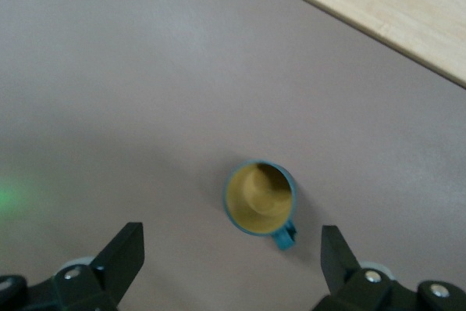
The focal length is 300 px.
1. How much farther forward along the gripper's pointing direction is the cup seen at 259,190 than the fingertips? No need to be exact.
0.26m
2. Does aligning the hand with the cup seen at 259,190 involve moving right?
yep
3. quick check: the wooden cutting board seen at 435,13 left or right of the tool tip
right
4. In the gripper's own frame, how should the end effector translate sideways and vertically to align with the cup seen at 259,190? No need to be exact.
right: 0.02m and down: 0.05m
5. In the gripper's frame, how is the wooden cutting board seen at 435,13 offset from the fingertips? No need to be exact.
right: 0.26m, up: 0.19m and forward: 0.26m
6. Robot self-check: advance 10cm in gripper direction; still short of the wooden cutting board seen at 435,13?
yep
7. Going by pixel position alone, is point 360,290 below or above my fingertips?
below
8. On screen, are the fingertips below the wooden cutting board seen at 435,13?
yep
